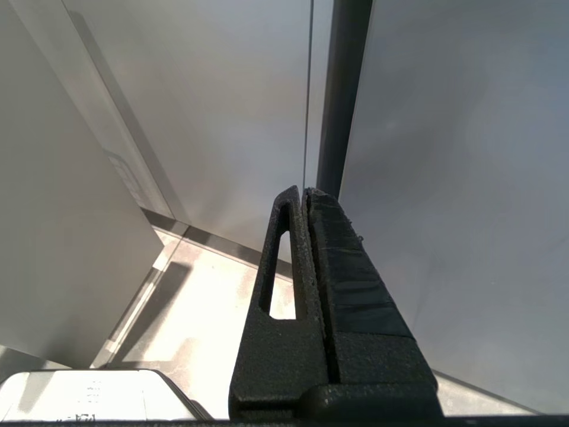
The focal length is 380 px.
> At what distance from the camera does the point at (251, 42) appear? Tell me briefly.
The camera is separated from the point at (251, 42) by 15.0 inches.
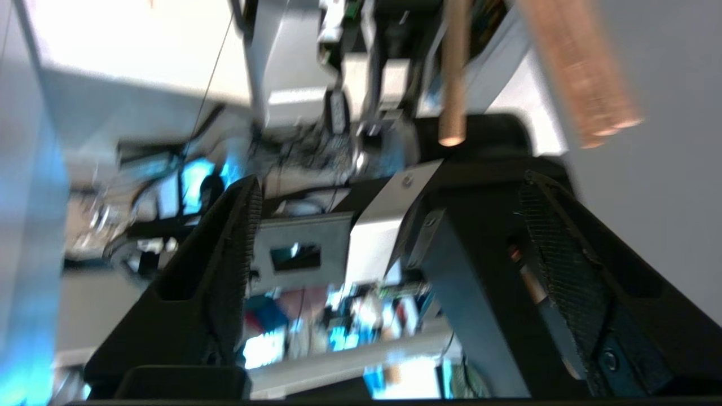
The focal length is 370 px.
> At what distance from the camera does the point at (307, 145) appear? Tell me briefly.
The camera is separated from the point at (307, 145) by 54.5 inches.
